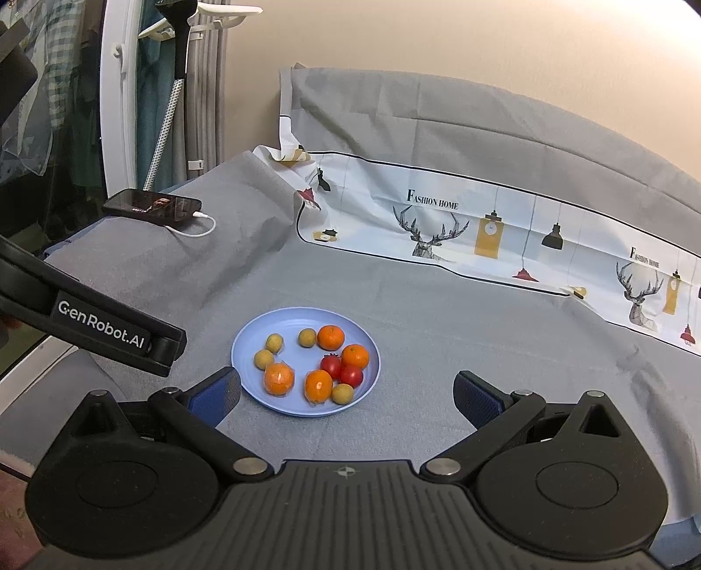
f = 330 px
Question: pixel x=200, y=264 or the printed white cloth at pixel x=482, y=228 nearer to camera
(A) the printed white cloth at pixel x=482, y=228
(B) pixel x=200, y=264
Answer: B

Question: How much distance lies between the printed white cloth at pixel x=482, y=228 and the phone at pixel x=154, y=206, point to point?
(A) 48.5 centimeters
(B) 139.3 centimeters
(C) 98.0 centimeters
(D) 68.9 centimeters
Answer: D

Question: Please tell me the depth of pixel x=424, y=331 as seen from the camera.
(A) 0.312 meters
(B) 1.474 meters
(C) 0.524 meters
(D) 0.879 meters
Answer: C

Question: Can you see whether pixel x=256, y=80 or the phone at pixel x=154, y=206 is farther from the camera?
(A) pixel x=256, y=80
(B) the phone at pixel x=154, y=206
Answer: A

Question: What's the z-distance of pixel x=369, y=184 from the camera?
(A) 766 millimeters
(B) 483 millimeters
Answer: A

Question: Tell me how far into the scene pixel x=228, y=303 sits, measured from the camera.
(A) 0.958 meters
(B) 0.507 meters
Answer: B

